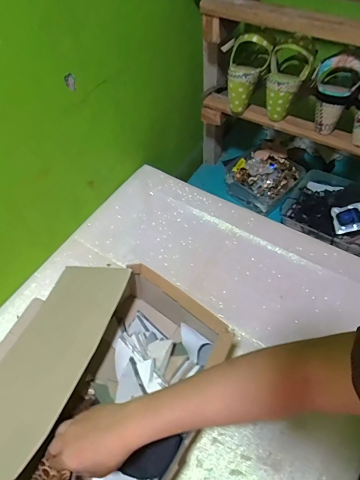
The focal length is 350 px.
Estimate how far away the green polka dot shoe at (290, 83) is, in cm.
68.3
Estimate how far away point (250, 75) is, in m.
0.671
